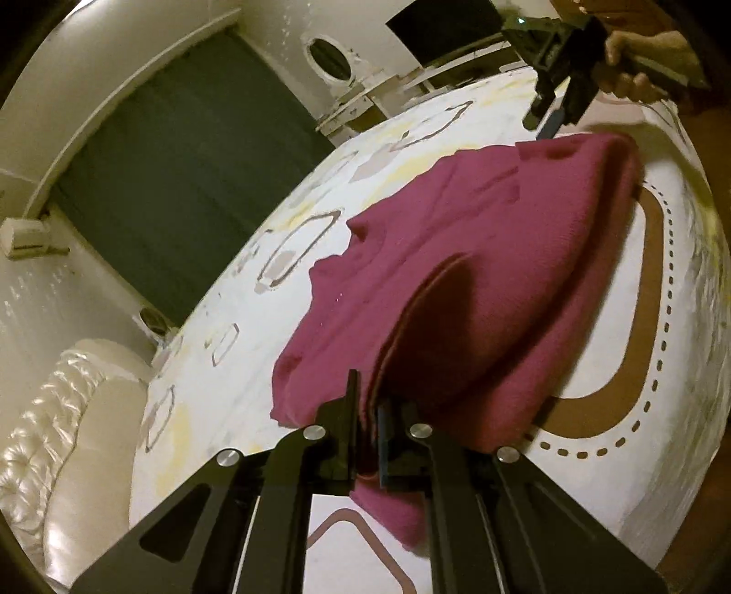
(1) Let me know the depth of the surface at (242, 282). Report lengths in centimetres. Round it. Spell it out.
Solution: eighty-four centimetres
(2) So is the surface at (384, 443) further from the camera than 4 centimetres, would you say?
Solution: yes
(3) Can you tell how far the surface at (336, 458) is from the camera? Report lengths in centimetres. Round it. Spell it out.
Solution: seven centimetres
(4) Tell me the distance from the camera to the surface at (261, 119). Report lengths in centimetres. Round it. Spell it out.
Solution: two hundred forty-two centimetres
